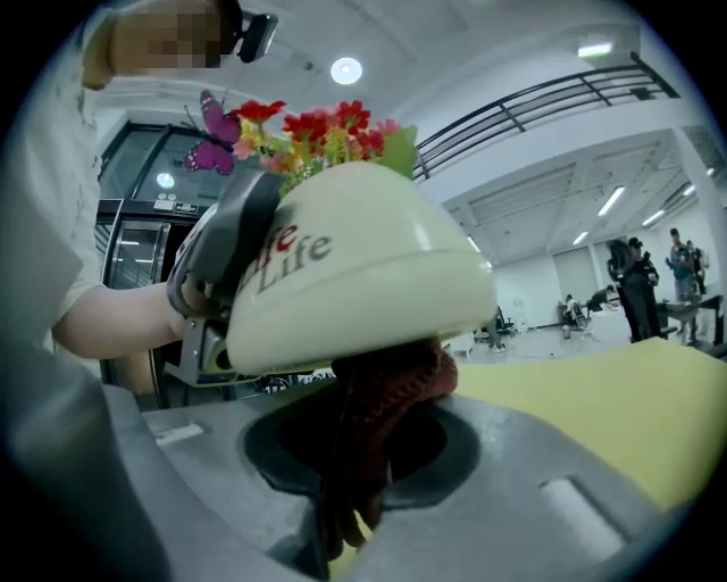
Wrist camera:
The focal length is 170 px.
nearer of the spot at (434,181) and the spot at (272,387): the spot at (272,387)
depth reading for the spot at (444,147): 2.00m
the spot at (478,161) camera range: 1.56m
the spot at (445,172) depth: 1.87m
